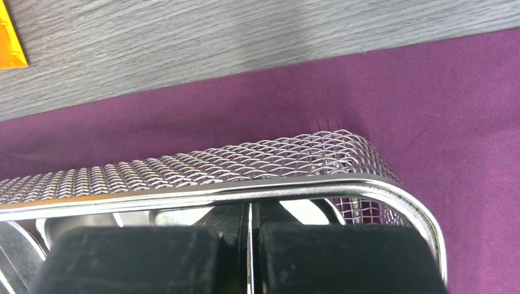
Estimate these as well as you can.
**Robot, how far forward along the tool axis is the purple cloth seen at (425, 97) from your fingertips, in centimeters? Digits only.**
1.6

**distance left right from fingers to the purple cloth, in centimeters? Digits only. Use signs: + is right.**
8.2

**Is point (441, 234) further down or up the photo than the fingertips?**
down

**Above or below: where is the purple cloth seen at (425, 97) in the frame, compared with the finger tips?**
above

